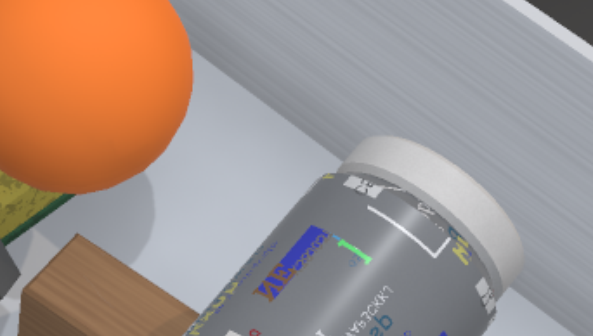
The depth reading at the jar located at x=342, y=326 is 0.46 m.
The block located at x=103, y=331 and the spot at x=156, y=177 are 0.10 m apart.
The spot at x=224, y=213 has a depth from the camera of 0.62 m.
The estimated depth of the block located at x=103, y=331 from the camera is 0.53 m.
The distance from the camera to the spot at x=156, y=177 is 0.62 m.
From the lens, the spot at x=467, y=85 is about 0.57 m away.
